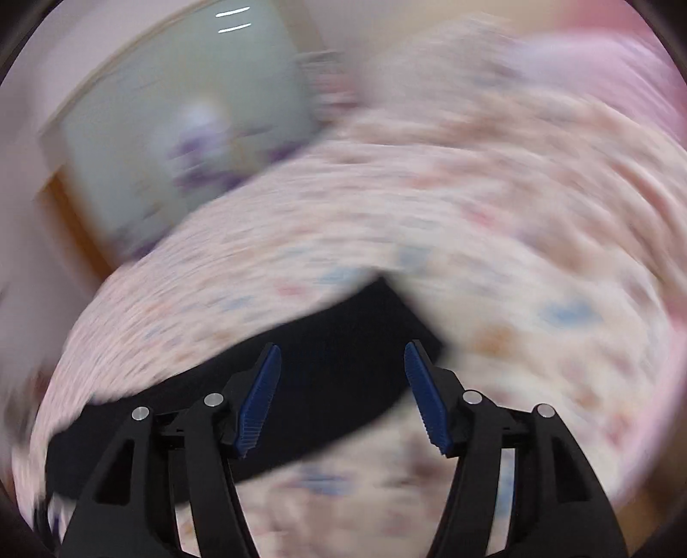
Is point (128,225) at a shallower depth than the pants seen at (339,357)?
Answer: No
Is point (237,191) at a shallower depth than point (422,81)?
Answer: No
Is point (254,392) at a shallower depth than point (159,118)?
Answer: Yes
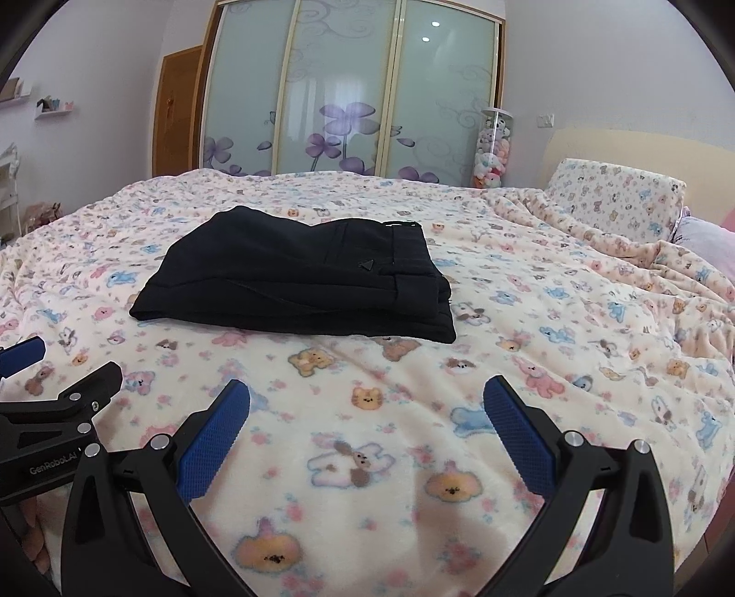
Is point (372,397) at a shallower depth than the cream fleece blanket seen at (528,322)?
Answer: Yes
Is point (533,104) at a shallower depth than point (450,239)?
Answer: No
Is point (254,341) at a shallower depth than point (537,108)?
Answer: Yes
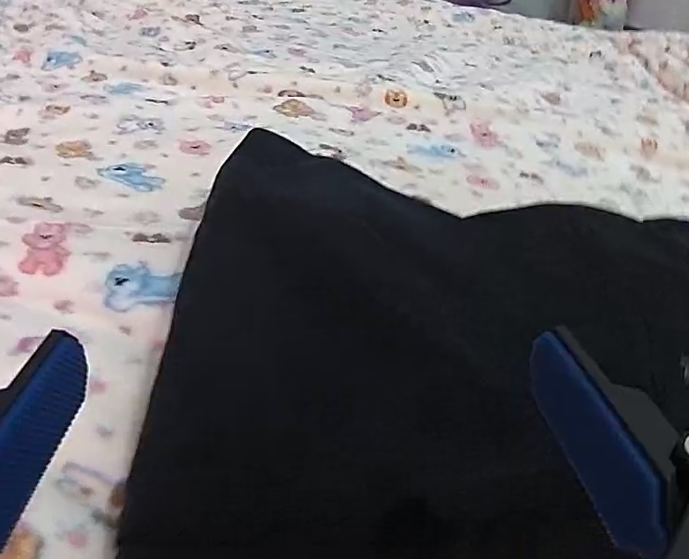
Is point (166,209) at a shallower depth than point (459,0)?
Answer: Yes
Is point (674,443) at a shallower depth than point (109,144)?
Answer: Yes
Is point (660,184) at a shallower depth than point (655,3)?
Answer: Yes
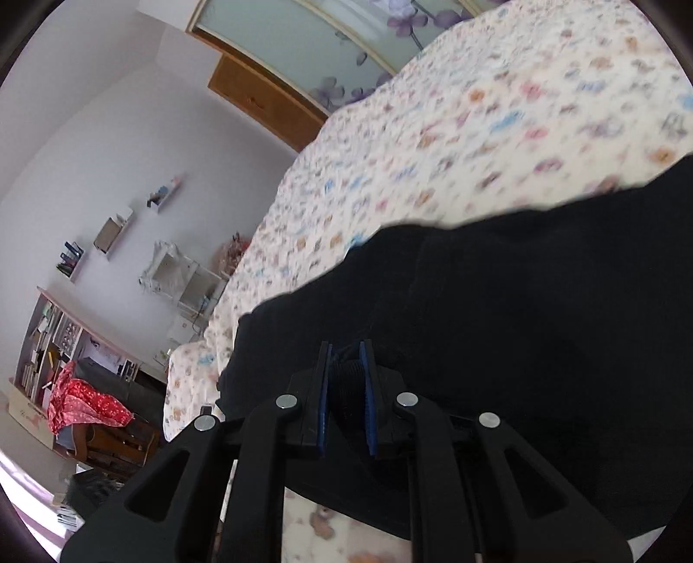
Is the pants seen at (519,325) at a shallower depth than point (350,297)?
Answer: Yes
Is point (475,430) at a shallower depth than point (361,232)?
Answer: Yes
Is point (218,238) at a shallower depth than point (347,126)?
Answer: No
